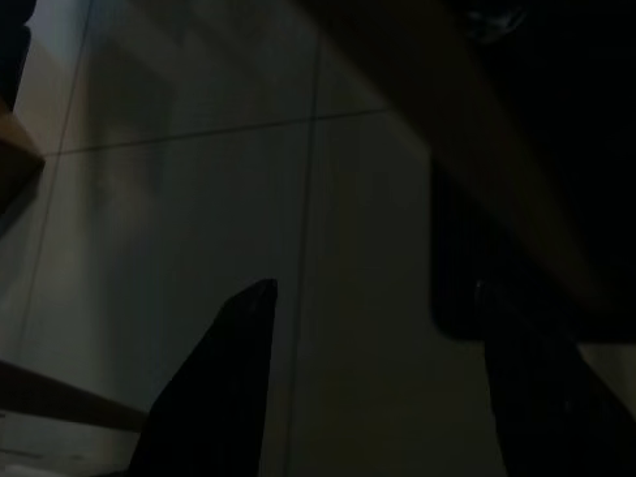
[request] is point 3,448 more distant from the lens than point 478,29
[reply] Yes.
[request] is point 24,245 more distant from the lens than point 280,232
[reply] Yes.
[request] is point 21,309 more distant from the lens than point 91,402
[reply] Yes.
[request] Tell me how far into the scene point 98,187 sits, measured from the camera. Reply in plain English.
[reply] It's 102.0 cm away.
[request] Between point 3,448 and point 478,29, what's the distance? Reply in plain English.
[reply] Straight line: 109.0 cm.
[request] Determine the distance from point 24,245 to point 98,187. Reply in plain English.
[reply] Roughly 20.9 cm.
